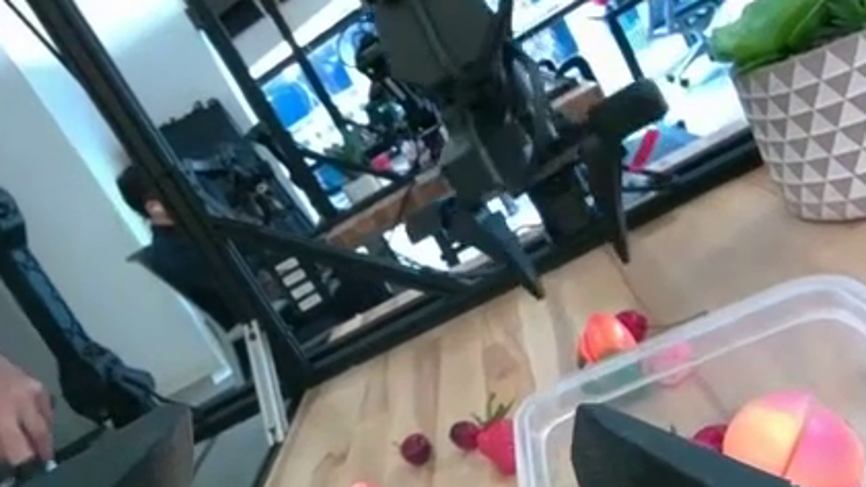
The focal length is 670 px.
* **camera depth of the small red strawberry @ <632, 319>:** 50 cm
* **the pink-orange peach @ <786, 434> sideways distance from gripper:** 17 cm to the right
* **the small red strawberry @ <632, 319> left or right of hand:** Right
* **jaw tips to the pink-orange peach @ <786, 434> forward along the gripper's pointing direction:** 14 cm
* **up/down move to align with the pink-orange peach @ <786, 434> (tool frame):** 8 cm down
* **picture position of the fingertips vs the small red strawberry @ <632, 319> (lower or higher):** Lower
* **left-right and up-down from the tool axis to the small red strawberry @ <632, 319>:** 21 cm to the right / 12 cm down
